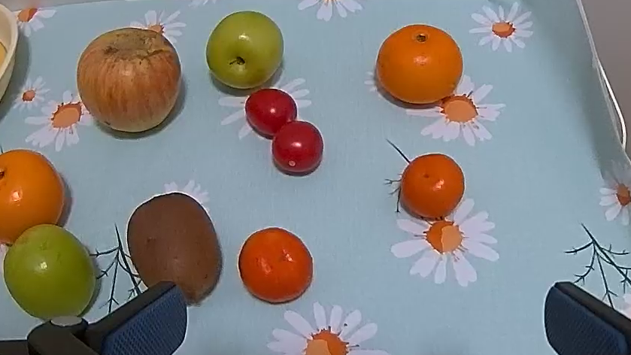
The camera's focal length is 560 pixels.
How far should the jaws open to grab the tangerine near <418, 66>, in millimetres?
Probably around 58 millimeters.
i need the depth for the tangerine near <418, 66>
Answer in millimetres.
About 365 millimeters from the camera.
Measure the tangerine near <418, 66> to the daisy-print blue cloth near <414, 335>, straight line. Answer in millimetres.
Approximately 173 millimeters.
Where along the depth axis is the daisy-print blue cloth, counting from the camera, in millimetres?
About 286 millimeters.
